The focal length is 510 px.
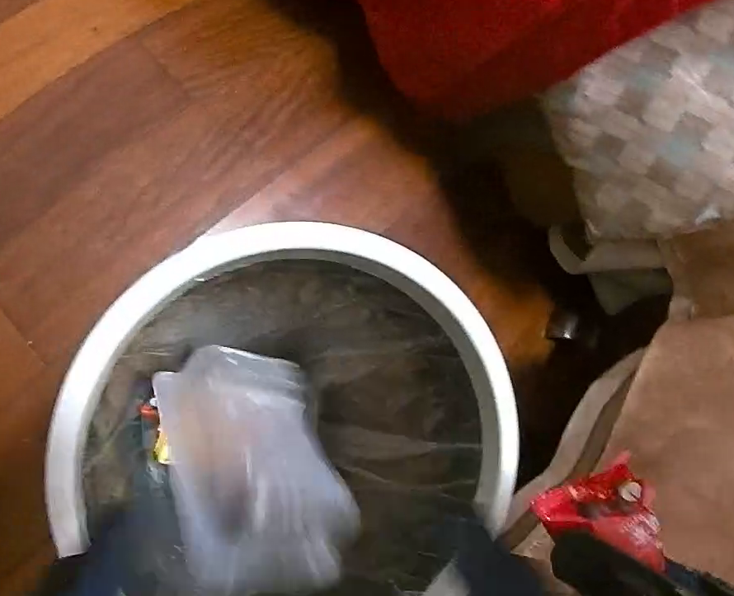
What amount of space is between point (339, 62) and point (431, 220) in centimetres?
22.0

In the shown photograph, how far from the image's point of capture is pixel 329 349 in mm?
366

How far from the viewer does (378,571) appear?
0.29 metres

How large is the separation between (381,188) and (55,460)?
462mm

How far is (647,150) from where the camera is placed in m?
0.39

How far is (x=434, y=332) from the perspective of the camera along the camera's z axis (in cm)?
27.7

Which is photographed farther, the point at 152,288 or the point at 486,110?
the point at 486,110

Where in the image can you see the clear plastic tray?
(258, 469)

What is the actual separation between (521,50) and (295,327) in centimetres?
32.0

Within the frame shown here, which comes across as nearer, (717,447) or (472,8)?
(717,447)

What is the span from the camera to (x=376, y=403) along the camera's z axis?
356 mm

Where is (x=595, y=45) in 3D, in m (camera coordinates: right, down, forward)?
(0.202, -0.221, 0.368)

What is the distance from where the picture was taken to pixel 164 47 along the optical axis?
47.7 cm

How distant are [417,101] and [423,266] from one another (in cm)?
34.4

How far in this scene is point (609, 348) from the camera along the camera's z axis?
0.62 meters

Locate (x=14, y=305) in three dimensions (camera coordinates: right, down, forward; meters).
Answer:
(-0.318, -0.004, 0.383)

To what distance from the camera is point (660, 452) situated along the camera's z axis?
0.33 m

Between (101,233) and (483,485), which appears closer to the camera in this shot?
(483,485)
